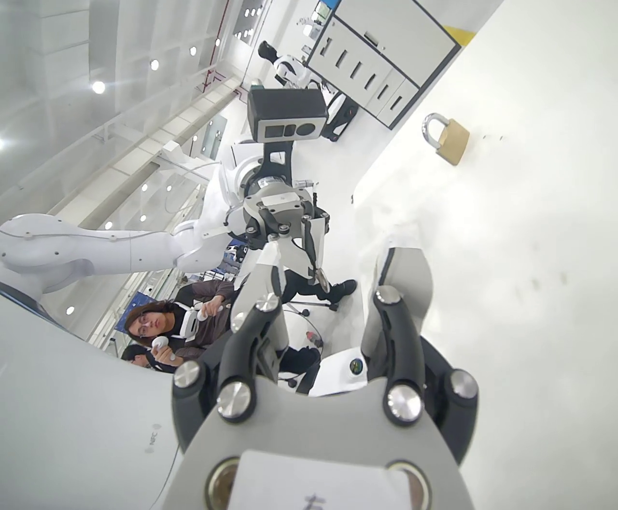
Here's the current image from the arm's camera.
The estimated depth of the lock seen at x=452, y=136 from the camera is 10.5 inches.
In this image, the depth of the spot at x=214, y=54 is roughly 196.3 inches.
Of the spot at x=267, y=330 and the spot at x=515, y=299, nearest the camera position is the spot at x=267, y=330.
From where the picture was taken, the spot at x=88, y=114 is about 123.7 inches away.
